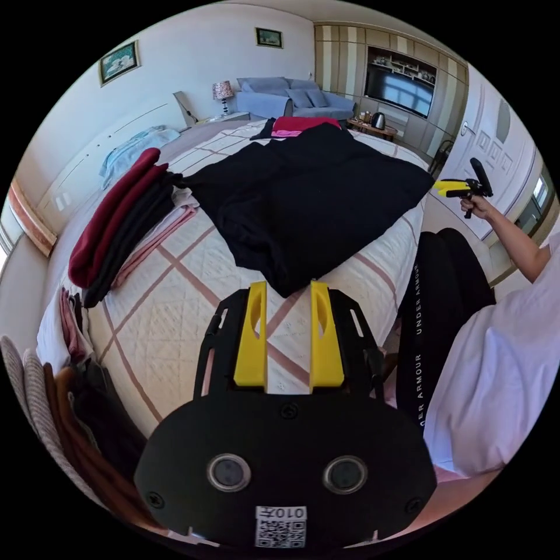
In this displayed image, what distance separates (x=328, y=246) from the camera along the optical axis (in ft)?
0.827

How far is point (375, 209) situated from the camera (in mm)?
296

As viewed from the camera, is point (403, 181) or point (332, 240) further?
point (403, 181)

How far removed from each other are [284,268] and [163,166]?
312 mm

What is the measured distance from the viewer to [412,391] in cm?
23.0

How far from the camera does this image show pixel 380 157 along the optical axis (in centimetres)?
40.5

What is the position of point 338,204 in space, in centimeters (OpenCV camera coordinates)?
(11.5, -16.6, 29.7)

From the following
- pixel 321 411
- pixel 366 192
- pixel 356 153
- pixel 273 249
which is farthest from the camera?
pixel 356 153

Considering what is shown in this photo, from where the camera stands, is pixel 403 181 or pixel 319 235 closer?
pixel 319 235

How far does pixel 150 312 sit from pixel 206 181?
1.190 ft

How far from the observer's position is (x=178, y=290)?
233 millimetres

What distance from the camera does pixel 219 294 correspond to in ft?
0.735

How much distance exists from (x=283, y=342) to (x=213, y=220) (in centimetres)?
26.4

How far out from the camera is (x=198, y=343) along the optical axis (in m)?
0.194

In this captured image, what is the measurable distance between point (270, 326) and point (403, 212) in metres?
0.404

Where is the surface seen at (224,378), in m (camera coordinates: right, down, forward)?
(-0.025, 0.040, 0.062)

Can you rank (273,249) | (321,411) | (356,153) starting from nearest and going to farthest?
(321,411) < (273,249) < (356,153)

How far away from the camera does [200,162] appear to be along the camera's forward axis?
47.9 centimetres

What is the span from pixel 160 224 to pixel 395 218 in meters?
0.517

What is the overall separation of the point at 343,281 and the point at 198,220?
310 mm

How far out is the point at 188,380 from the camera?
0.571 feet

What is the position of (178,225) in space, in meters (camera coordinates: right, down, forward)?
(-0.229, -0.134, 0.304)
